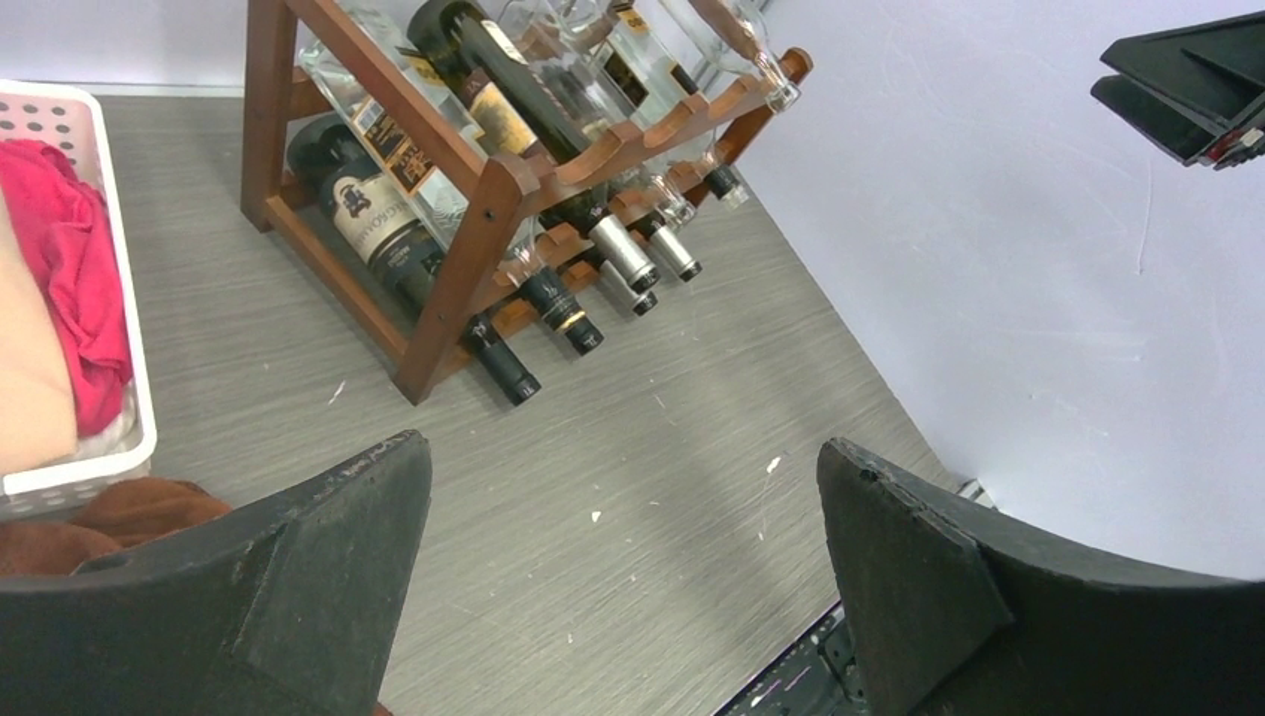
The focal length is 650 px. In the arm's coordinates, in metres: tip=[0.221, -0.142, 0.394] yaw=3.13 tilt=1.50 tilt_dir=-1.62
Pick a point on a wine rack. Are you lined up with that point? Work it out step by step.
Wine rack: at (512, 187)
Where the gripper would land if lowered vertically: (364, 684)
Error right in the picture: about -0.009 m, after correcting for the viewing angle (in raw pixels, the point is right of the landing spot)
Error up in the picture: about 0.209 m
Picture right, in the arm's axes = (cos(yaw), sin(yaw)) = (cos(3.13), sin(3.13)) = (-1.000, 0.012)
Picture up, in the arm's axes = (-sin(yaw), cos(yaw)) = (-0.012, -1.000)
Move = error right * picture right + error up * picture up = -0.009 * (-1.000, 0.012) + 0.209 * (-0.012, -1.000) = (0.006, -0.209) m
Goal = tip + move = (0.221, -0.142) + (0.006, -0.209) = (0.227, -0.351) m
Length of the move = sqrt(0.006^2 + (-0.209)^2) = 0.209 m
Lined up (within 0.02 m)? 0.209 >= 0.02, so no
